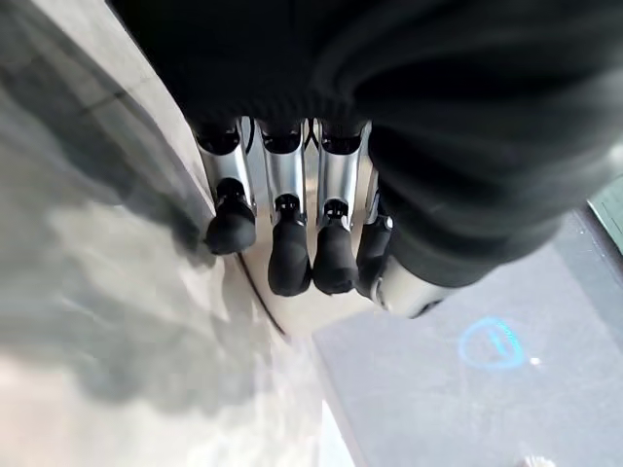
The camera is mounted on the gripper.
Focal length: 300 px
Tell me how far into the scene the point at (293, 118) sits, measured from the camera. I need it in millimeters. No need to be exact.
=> around 72 millimetres
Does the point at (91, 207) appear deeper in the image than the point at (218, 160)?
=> no
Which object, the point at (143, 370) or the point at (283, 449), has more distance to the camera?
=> the point at (283, 449)
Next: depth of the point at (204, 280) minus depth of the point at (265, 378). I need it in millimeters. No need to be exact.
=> around -21 millimetres
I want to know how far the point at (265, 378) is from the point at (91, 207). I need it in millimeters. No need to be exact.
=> around 96 millimetres
